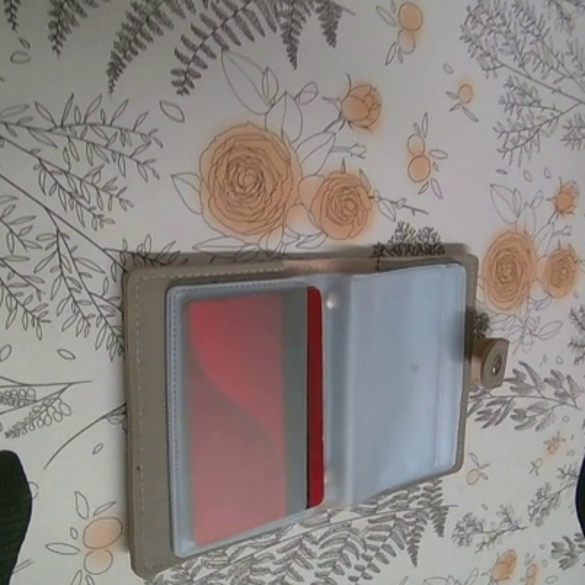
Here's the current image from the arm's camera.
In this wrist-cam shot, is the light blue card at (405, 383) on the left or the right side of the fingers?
right
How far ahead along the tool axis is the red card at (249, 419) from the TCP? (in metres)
about 0.087 m
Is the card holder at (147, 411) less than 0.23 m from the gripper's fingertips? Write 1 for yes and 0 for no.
1
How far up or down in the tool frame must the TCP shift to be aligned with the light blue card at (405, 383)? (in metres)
down: 0.071 m
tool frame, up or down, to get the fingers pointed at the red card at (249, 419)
down
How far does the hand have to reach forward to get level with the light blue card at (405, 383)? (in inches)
about 4.6 in
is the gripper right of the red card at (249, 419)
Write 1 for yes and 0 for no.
1
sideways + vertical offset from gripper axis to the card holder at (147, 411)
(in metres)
left: 0.049 m, down: 0.051 m
